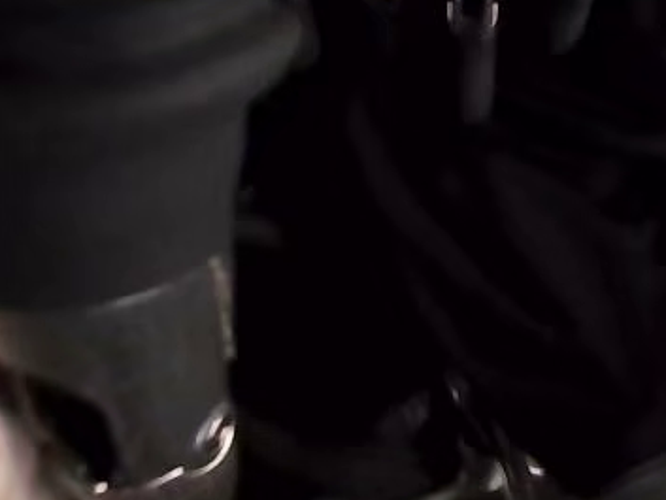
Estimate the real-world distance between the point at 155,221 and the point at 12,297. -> 1.7 centimeters.
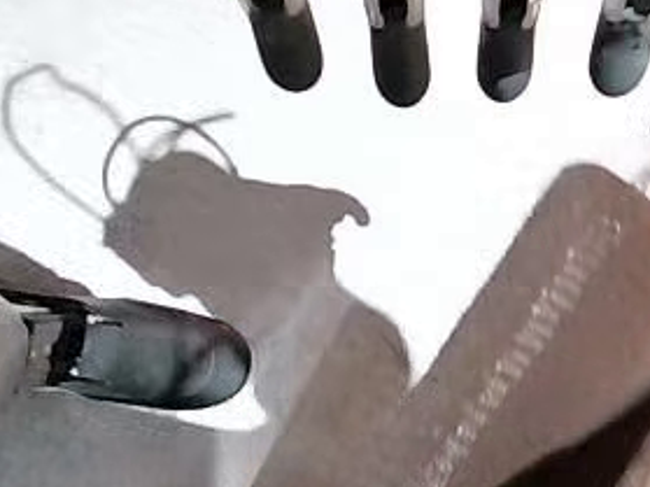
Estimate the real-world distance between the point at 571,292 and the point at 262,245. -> 26.0 centimeters.
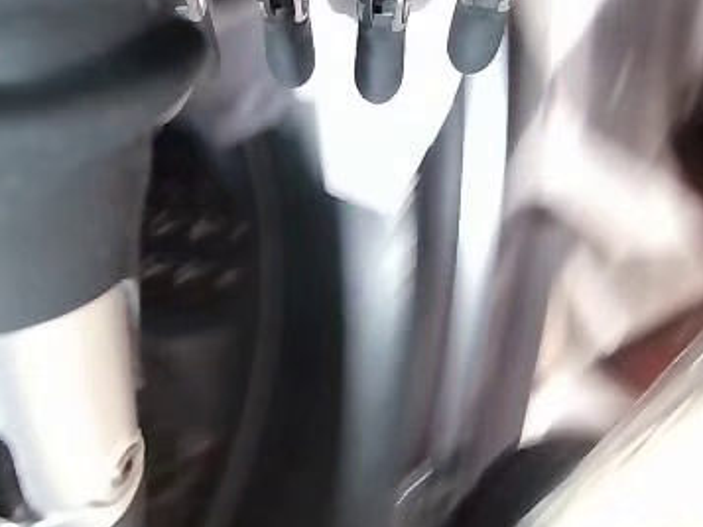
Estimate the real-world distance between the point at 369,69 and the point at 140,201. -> 9.8 centimeters.
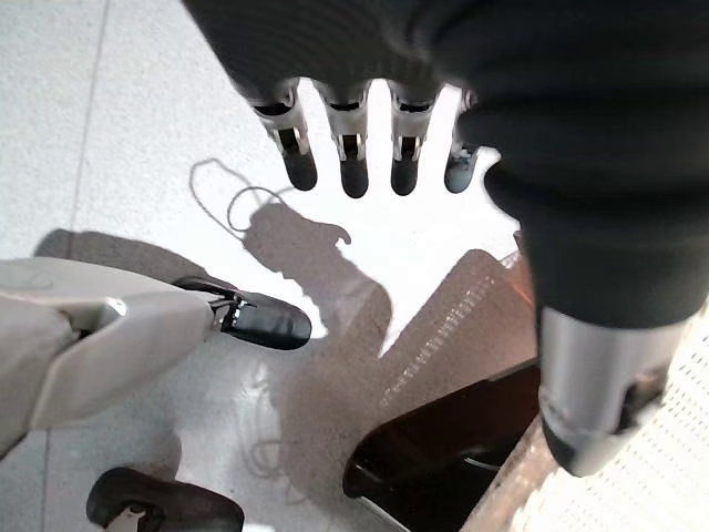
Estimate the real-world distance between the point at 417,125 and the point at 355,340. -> 43.9 centimeters.
